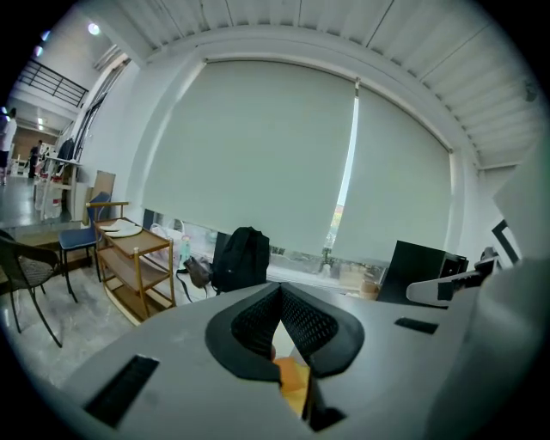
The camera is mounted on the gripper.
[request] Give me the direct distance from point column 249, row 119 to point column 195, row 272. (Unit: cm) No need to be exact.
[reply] Roughly 118 centimetres.
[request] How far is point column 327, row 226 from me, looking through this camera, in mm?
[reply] Estimated at 938 millimetres.
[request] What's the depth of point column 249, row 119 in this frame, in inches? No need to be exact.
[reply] That's 34 inches.
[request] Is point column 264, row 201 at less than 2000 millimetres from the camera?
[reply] Yes.
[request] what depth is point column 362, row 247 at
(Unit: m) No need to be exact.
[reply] Depth: 0.92 metres.
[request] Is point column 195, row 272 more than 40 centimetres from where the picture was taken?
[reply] Yes.
